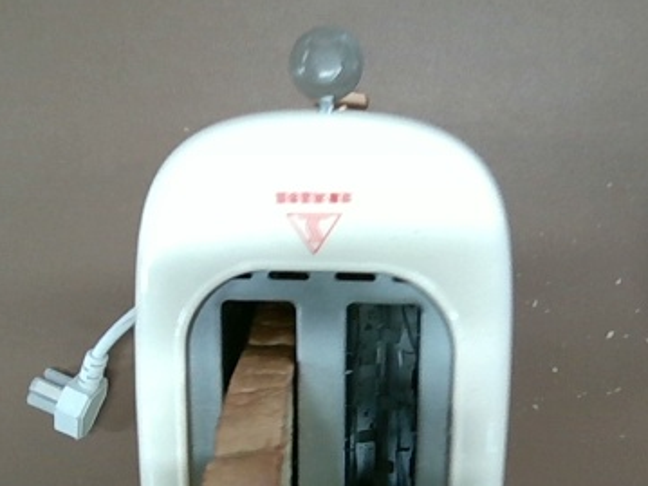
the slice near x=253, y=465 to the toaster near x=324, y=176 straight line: 9.1 cm.
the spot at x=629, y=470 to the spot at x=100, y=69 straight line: 37.2 cm.
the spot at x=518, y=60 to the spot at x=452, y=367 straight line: 20.7 cm.
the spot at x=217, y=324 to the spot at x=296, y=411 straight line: 4.0 cm.
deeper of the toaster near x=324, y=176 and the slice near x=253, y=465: The toaster.
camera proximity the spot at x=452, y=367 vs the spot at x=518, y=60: The spot at x=452, y=367.
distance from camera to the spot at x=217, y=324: 23.2 cm.
